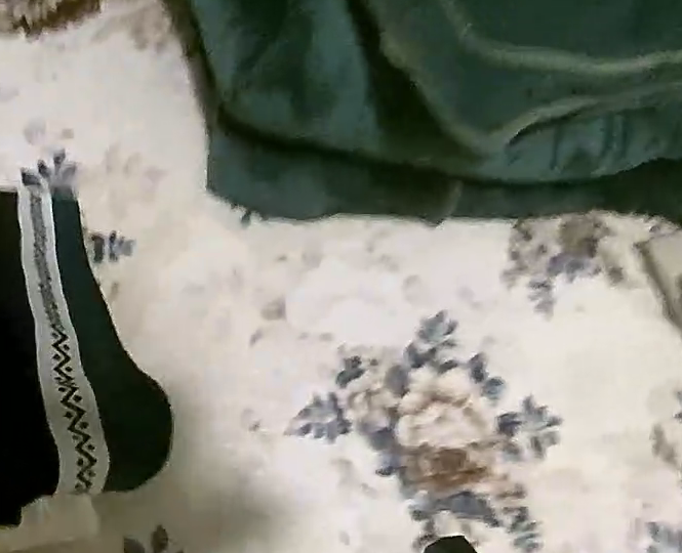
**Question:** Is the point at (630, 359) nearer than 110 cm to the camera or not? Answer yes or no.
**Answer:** yes

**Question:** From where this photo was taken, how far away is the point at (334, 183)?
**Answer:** 46.6 cm or so.

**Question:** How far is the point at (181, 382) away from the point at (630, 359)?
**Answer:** About 37.2 cm apart.

